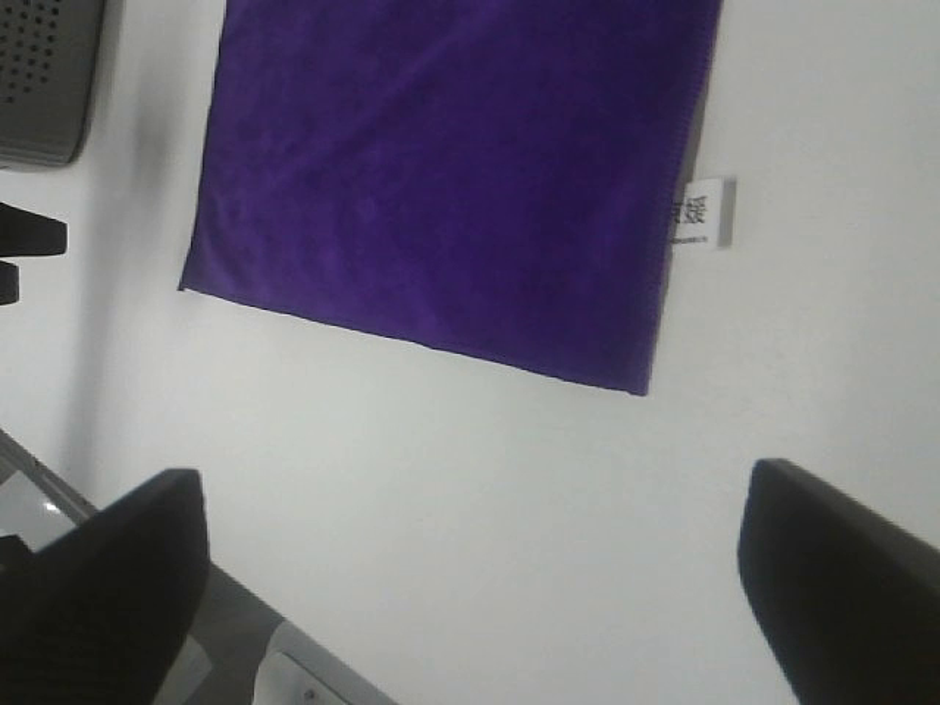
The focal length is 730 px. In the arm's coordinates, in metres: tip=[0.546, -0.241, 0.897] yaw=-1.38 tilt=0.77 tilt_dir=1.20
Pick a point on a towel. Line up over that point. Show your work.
Towel: pixel (457, 176)
Spot straight below the gripper: (768, 427)
Offset right in the image ≈ -0.137 m
Offset up in the image ≈ 0.102 m
Image right, in the arm's axes = (cos(yaw), sin(yaw)) = (cos(-1.38), sin(-1.38)) = (0.190, -0.982)
Image up, in the arm's axes = (-sin(yaw), cos(yaw)) = (0.982, 0.190)
Move = offset right * image right + offset up * image up = -0.137 * (0.190, -0.982) + 0.102 * (0.982, 0.190) = (0.074, 0.154) m
New position = tip + move = (0.546, -0.241) + (0.074, 0.154) = (0.620, -0.087) m
Distance to move = sqrt(0.074^2 + 0.154^2) = 0.171 m
Lined up to begin with (within 0.02 m)? 0.171 >= 0.02, so no
